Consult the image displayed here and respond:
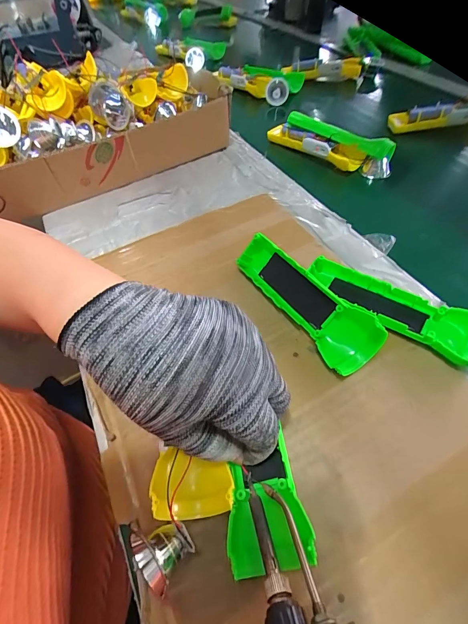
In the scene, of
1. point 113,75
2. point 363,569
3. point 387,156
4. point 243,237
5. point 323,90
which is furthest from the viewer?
point 323,90

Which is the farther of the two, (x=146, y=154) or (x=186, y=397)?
(x=146, y=154)

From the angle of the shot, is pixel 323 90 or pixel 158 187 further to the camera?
pixel 323 90

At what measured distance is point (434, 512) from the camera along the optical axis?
0.671 ft

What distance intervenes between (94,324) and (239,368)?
0.080 m

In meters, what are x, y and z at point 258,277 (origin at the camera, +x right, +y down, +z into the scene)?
(0.026, -0.036, 0.331)

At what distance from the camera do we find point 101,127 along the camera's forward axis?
1.505ft

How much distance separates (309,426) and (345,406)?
0.109ft

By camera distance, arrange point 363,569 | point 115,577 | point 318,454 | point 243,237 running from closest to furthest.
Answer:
point 363,569
point 318,454
point 115,577
point 243,237

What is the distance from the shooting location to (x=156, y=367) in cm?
15.6

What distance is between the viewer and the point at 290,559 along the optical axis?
191mm

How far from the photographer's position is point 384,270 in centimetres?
34.0

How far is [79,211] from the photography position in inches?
17.50

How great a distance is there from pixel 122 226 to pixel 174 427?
32.4cm

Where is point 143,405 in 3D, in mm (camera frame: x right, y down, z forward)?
(-46, 47, 160)

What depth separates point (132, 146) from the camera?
447 mm

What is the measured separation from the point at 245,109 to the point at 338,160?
0.311 metres

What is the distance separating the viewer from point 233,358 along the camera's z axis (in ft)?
0.532

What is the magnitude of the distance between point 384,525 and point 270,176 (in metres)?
0.425

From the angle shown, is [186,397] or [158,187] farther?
[158,187]

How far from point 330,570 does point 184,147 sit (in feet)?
1.678

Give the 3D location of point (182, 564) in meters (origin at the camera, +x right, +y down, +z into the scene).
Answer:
(-0.033, 0.160, 0.200)

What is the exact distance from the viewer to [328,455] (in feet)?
0.753
